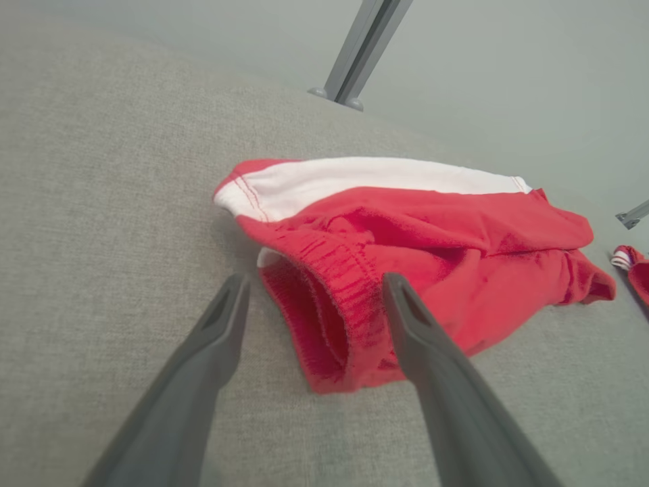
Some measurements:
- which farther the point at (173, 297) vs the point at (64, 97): The point at (64, 97)
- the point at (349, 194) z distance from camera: 0.16 m
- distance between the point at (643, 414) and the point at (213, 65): 0.42 m
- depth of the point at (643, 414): 0.23 m
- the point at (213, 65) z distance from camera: 0.27 m
